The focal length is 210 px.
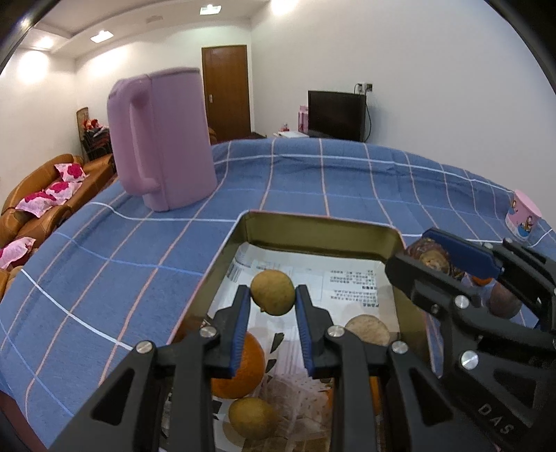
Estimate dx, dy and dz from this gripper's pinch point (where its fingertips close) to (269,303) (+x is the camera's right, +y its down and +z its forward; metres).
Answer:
(-0.001, 0.000, -0.022)

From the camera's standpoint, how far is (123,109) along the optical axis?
165 mm

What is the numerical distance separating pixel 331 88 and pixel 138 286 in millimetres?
2202

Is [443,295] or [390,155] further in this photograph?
[390,155]

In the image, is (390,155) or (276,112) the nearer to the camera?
(390,155)

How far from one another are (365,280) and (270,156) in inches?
11.05

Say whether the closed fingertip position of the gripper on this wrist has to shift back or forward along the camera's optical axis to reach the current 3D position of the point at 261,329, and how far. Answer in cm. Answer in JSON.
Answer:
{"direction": "forward", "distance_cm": 2.0}

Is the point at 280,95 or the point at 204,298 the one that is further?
the point at 280,95

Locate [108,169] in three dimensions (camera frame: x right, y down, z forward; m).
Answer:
(-2.239, -0.931, 2.169)

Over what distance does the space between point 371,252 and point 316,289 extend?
2.75 inches

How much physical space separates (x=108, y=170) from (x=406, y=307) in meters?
3.27

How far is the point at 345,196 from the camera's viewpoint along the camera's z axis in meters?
0.32

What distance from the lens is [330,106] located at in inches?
59.89

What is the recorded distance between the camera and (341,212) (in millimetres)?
277

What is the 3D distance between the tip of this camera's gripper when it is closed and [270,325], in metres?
0.04

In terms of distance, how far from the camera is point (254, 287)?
113 millimetres

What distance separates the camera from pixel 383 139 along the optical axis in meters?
1.32

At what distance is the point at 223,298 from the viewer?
166 mm

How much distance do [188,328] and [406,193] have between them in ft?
1.24

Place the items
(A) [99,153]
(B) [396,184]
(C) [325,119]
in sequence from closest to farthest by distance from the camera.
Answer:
(B) [396,184] → (C) [325,119] → (A) [99,153]

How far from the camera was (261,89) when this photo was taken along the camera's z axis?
10.187 feet

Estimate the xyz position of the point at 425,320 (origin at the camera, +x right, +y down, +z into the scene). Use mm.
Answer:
(97, 52, 101)

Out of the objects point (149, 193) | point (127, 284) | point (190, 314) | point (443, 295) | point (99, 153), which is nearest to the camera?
point (443, 295)

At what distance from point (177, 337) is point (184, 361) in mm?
51

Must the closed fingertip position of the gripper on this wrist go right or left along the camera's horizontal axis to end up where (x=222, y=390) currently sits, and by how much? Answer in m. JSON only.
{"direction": "left", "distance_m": 0.027}

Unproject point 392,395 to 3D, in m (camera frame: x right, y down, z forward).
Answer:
(0.041, 0.053, 0.048)

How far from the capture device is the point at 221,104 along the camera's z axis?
343.3cm
